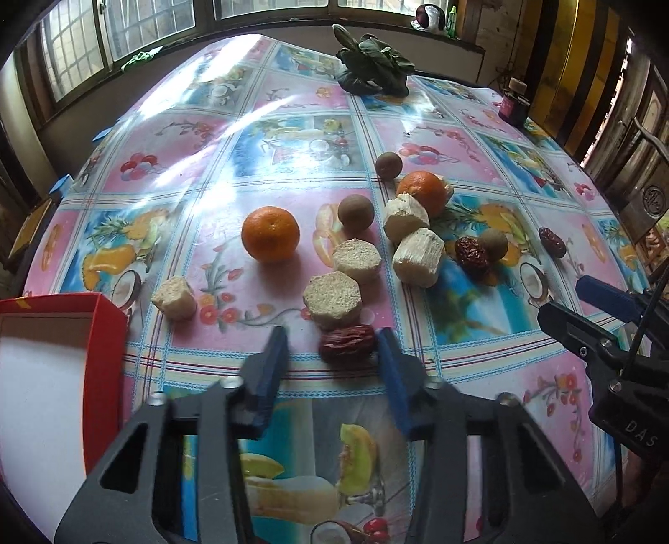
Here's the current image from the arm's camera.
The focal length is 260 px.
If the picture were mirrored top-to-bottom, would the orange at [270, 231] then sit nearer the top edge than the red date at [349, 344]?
no
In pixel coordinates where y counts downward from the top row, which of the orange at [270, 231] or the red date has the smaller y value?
the orange
